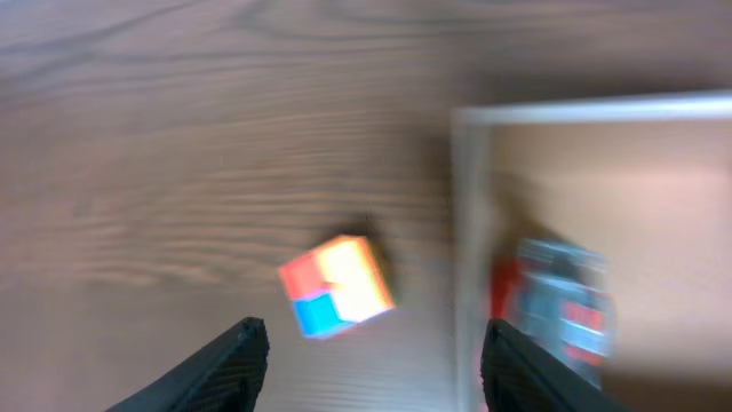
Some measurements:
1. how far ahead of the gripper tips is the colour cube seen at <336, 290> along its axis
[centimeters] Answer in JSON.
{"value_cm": 11.3}
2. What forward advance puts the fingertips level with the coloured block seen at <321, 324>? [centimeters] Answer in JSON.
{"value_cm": 10.1}
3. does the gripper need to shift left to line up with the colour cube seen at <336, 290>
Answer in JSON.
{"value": true}
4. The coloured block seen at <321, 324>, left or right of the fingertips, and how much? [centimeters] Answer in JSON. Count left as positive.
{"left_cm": 2.8}
